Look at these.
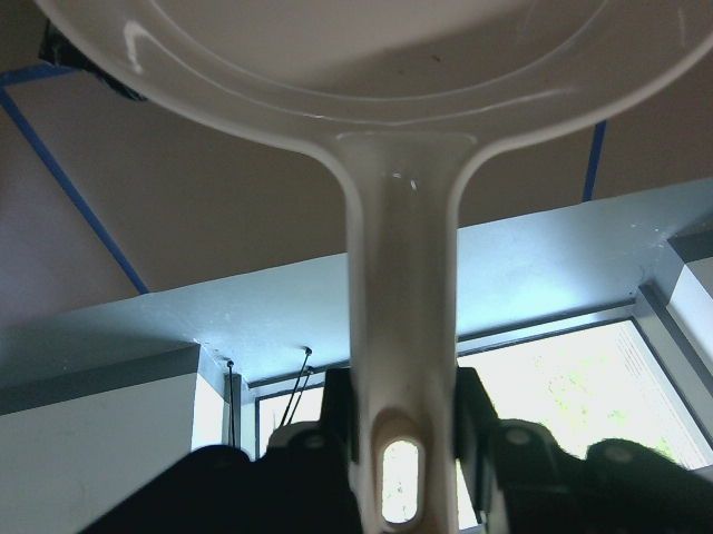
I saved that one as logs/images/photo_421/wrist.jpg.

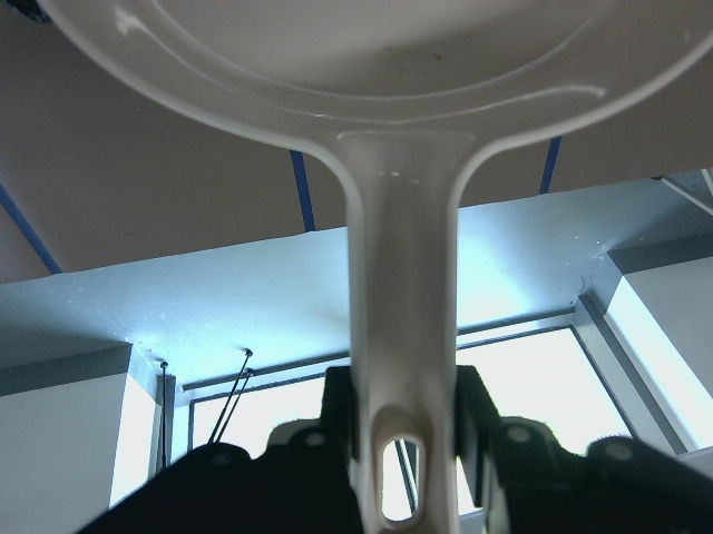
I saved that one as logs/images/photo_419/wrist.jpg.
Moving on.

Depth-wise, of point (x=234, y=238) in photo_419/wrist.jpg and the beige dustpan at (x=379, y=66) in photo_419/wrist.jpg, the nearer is the beige dustpan at (x=379, y=66) in photo_419/wrist.jpg.
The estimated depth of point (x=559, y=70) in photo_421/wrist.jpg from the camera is 18.5 cm.
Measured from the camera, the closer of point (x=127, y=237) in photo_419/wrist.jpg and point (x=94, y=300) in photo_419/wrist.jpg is point (x=127, y=237) in photo_419/wrist.jpg.
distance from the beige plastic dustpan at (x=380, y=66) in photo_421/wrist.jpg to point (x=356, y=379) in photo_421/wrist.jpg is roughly 12.0 cm
